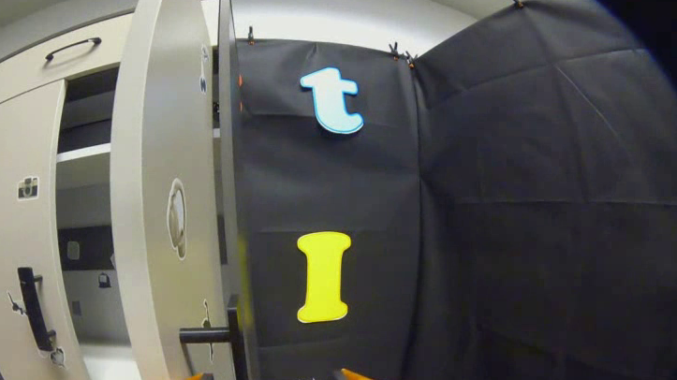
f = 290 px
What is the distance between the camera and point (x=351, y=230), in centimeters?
73.6 cm
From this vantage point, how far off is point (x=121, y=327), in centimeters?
43.5 cm
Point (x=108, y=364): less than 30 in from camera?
yes
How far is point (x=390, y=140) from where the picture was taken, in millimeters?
803 mm
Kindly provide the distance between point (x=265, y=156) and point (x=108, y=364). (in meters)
0.660 m
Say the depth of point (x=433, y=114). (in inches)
30.8 in
